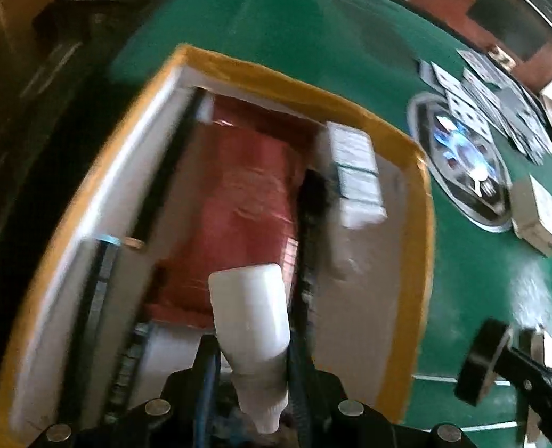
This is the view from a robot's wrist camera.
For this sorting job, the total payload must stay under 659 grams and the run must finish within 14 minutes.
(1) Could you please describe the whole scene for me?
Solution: An open box with a yellowish rim sits on a green surface and holds a dark red item, some dark slender items and a few white ones. Dark gripper fingers reach in from the bottom edge, with a white object between them. More items, including a round black and silver one, lie on the green surface to the right.
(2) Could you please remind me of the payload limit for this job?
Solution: Under 659 grams
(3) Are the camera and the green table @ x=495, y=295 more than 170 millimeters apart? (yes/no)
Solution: yes
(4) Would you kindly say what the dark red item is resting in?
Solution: The dark red item is resting in the box with the yellowish rim.
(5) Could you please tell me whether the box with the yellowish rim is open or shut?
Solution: Open at the top
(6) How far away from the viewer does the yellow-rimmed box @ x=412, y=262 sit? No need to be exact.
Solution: 233 millimeters
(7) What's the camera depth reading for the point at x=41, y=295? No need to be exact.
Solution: 140 millimeters
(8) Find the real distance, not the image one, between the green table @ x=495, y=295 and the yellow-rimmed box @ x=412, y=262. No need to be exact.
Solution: 144 millimeters
